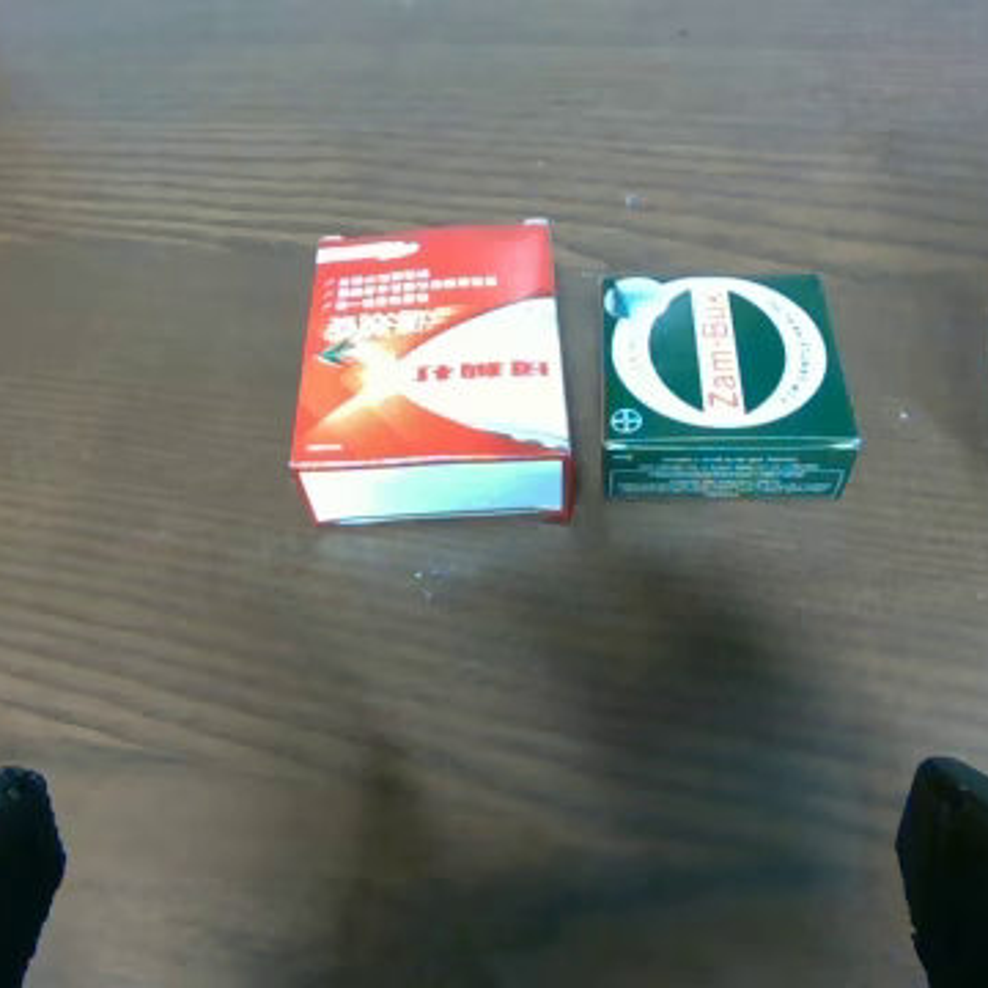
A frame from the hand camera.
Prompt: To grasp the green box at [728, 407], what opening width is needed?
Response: about 60 millimetres

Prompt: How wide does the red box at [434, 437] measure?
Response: about 69 millimetres

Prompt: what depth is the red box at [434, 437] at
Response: about 226 millimetres

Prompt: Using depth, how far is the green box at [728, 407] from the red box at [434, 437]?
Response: about 75 millimetres

